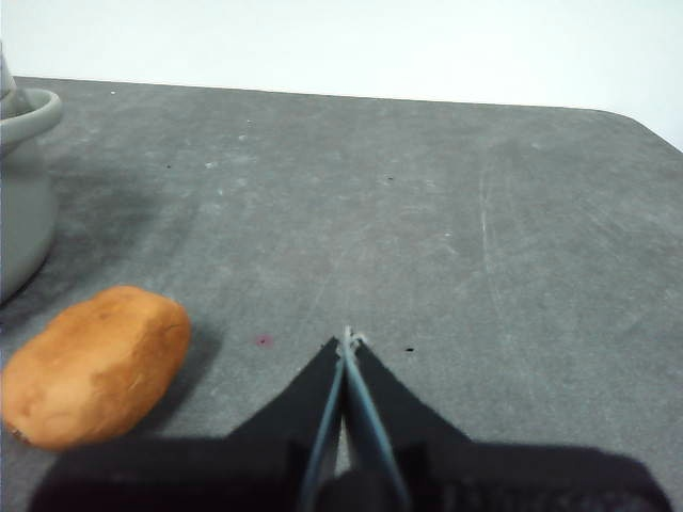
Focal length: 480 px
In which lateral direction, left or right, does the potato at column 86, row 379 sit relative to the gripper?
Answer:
Left.
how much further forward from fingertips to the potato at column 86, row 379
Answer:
Looks like 5.7 cm.
